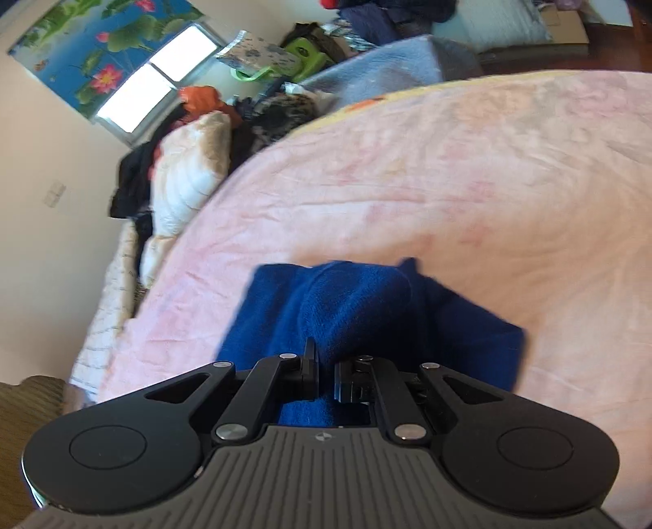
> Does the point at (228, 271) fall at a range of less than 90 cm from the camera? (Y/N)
Y
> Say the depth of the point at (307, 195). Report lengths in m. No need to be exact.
Approx. 0.38 m
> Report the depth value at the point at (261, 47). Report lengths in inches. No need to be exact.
Approx. 65 in
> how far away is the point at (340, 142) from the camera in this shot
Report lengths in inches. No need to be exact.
Approx. 16 in
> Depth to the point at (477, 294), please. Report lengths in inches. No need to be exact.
Approx. 7 in
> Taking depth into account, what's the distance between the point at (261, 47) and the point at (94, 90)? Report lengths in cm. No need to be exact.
Approx. 120 cm
